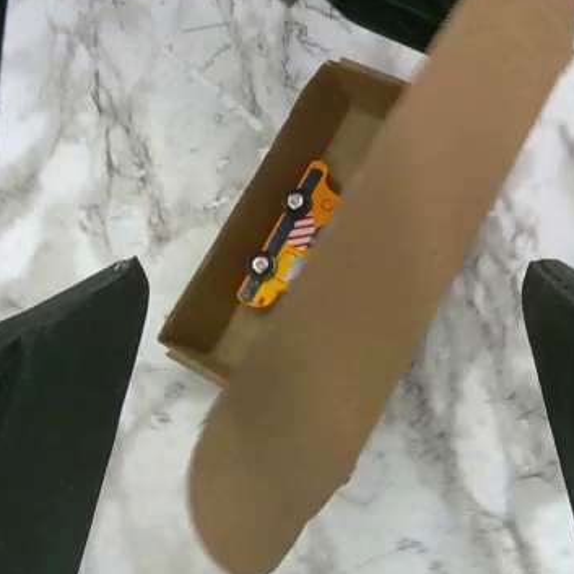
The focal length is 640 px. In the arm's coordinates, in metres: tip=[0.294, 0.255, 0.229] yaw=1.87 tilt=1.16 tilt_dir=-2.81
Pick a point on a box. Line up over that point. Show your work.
Box: pixel (208, 332)
Going straight down, the gripper lands at: (349, 294)
Offset right in the image ≈ -0.090 m
Offset up in the image ≈ 0.001 m
Image right, in the arm's axes = (cos(yaw), sin(yaw)) = (cos(1.87), sin(1.87)) = (-0.295, 0.956)
Image up, in the arm's axes = (-sin(yaw), cos(yaw)) = (-0.956, -0.295)
Move = offset right × image right + offset up × image up = -0.090 × (-0.295, 0.956) + 0.001 × (-0.956, -0.295) = (0.026, -0.086) m
Target = tip + move = (0.294, 0.255) + (0.026, -0.086) = (0.320, 0.169) m
Distance to move = √(0.026² + (-0.086)²) = 0.090 m
Lined up already (within 0.02 m)? 0.090 ≥ 0.02, so no
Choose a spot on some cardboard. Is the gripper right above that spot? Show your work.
Cardboard: pixel (296, 413)
Going straight down, the gripper lands at: (349, 294)
Offset right in the image ≈ -0.016 m
Offset up in the image ≈ -0.034 m
Image right, in the arm's axes = (cos(yaw), sin(yaw)) = (cos(1.87), sin(1.87)) = (-0.295, 0.956)
Image up, in the arm's axes = (-sin(yaw), cos(yaw)) = (-0.956, -0.295)
Move = offset right × image right + offset up × image up = -0.016 × (-0.295, 0.956) + (-0.034) × (-0.956, -0.295) = (0.037, -0.005) m
Target = tip + move = (0.294, 0.255) + (0.037, -0.005) = (0.331, 0.250) m
Distance to move = √(0.037² + (-0.005)²) = 0.037 m
Lined up (within 0.02 m)? 0.037 ≥ 0.02, so no
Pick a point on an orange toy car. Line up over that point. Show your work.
Orange toy car: pixel (311, 205)
Going straight down, the gripper lands at: (349, 294)
Offset right in the image ≈ -0.034 m
Offset up in the image ≈ 0.069 m
Image right, in the arm's axes = (cos(yaw), sin(yaw)) = (cos(1.87), sin(1.87)) = (-0.295, 0.956)
Image up, in the arm's axes = (-sin(yaw), cos(yaw)) = (-0.956, -0.295)
Move = offset right × image right + offset up × image up = -0.034 × (-0.295, 0.956) + 0.069 × (-0.956, -0.295) = (-0.056, -0.053) m
Target = tip + move = (0.294, 0.255) + (-0.056, -0.053) = (0.238, 0.202) m
Distance to move = √((-0.056)² + (-0.053)²) = 0.077 m
Lined up already (within 0.02 m)? 0.077 ≥ 0.02, so no
